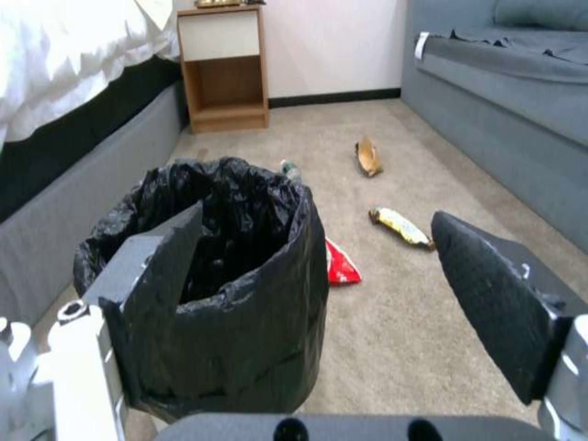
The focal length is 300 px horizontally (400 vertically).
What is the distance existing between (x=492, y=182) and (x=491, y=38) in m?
0.37

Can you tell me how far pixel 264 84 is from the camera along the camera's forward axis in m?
1.50

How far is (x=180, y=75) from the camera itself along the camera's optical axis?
165.0cm

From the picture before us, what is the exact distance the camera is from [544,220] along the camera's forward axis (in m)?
0.82

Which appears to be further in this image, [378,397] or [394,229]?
[394,229]

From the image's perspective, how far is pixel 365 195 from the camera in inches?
38.89

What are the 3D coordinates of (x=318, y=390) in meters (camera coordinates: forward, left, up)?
(0.501, -0.038, -0.214)

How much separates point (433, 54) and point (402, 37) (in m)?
0.48

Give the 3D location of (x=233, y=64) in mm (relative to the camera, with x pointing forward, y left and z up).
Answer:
(1693, 354, 664)

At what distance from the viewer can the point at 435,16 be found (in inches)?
60.07

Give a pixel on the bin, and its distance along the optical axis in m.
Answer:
(245, 318), 0.261 m

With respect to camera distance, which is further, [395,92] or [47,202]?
[395,92]

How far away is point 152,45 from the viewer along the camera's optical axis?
44.91 inches

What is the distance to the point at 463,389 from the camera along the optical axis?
1.598 feet

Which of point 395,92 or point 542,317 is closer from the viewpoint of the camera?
point 542,317

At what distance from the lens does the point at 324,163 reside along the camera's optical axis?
1194mm

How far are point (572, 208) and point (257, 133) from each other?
1.22 meters

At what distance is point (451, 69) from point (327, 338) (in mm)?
1059
